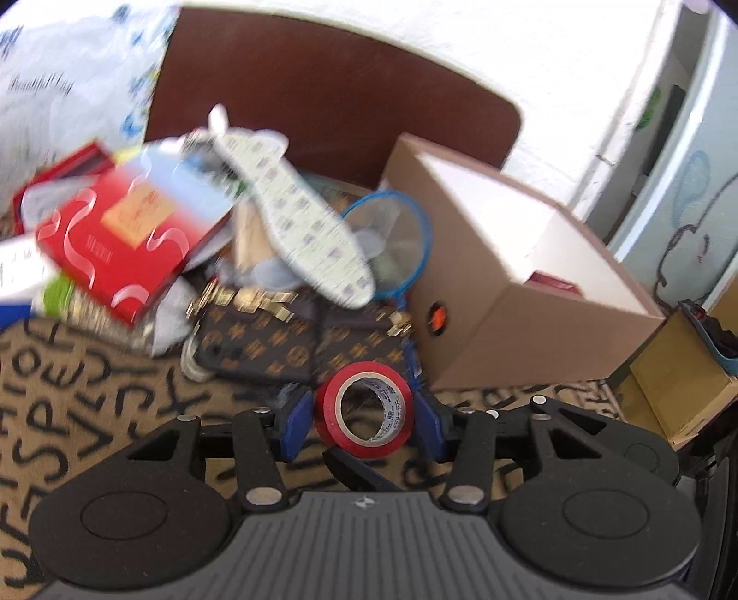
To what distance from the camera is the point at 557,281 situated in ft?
1.114

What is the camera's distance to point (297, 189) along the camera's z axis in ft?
0.931

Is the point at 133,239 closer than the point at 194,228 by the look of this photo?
Yes

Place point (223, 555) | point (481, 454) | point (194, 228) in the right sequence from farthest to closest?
point (194, 228) > point (481, 454) > point (223, 555)

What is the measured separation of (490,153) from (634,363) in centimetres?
90.9

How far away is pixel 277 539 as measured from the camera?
47mm

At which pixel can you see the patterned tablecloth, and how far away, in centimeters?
[92, 396], 16.1 centimeters

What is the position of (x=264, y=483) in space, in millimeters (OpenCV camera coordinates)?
(-21, 36, 65)

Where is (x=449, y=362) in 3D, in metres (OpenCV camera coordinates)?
(0.062, 0.035, 0.239)

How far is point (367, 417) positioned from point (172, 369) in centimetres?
13.7

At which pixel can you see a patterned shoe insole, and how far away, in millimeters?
(300,216), 266 millimeters

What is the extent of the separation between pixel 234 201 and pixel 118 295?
123 millimetres

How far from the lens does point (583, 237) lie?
0.418 metres

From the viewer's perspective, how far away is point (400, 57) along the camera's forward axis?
33.1cm

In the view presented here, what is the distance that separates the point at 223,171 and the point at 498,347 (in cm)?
26.3

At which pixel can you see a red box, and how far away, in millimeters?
(124, 235), 179 millimeters

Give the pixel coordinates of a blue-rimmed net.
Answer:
(396, 235)

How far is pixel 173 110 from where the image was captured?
33.5 centimetres

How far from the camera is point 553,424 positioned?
87 millimetres

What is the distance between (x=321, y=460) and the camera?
193 mm

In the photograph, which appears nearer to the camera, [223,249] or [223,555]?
[223,555]

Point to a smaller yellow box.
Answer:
(678,383)

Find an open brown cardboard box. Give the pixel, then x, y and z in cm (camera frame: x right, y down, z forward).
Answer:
[516,281], at (8.9, -1.8, 18.5)
